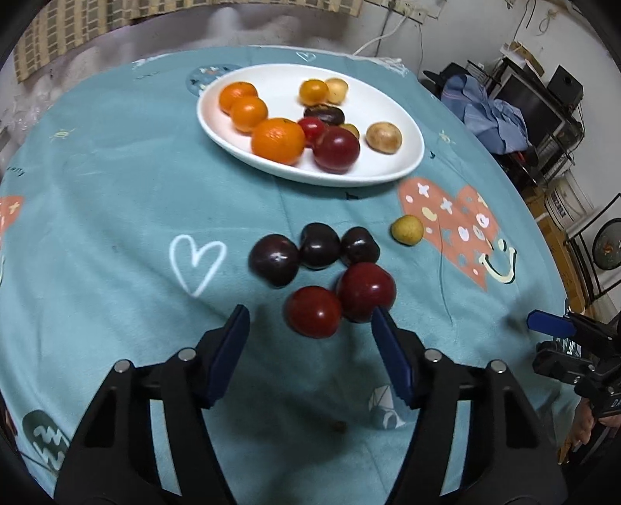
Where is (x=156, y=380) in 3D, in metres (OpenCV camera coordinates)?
(-0.054, 0.047, 0.061)

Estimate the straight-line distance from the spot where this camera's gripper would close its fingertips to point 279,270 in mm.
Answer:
30

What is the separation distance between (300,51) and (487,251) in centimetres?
52.3

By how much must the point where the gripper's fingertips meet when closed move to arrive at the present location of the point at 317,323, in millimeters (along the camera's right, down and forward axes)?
(4, 8, -2)

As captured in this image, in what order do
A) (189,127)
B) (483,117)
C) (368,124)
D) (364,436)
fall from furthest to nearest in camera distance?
(483,117) → (368,124) → (189,127) → (364,436)

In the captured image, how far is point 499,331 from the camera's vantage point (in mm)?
169

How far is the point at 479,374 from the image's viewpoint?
6.3 centimetres

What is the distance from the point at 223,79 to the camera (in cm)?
22.3

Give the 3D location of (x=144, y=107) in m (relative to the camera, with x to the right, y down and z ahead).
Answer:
(-0.215, -0.182, 0.214)

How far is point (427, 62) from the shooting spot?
2.814 feet

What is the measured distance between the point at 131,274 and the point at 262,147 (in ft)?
0.443

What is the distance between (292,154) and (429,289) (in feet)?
0.513

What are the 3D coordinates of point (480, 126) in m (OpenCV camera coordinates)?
(0.684, -0.484, 0.683)

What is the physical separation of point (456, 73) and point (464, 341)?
1162 millimetres

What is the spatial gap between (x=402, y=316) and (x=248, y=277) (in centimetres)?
11.2

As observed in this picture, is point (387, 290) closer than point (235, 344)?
No

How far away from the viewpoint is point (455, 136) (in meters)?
0.324

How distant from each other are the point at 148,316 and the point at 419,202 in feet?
0.842

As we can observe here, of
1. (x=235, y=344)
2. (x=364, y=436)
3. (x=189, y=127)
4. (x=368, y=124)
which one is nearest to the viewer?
(x=235, y=344)

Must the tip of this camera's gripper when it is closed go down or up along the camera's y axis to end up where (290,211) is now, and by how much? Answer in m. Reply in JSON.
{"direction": "up", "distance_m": 0.063}

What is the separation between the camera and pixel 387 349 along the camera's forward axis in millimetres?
90

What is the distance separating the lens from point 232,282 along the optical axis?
0.148 metres

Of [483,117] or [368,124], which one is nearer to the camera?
[368,124]

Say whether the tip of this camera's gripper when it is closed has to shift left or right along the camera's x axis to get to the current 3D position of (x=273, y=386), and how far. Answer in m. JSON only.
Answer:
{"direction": "left", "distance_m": 0.022}

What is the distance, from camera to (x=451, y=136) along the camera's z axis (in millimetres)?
319

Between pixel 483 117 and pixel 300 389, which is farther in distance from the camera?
pixel 483 117

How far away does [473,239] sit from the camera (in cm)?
21.5
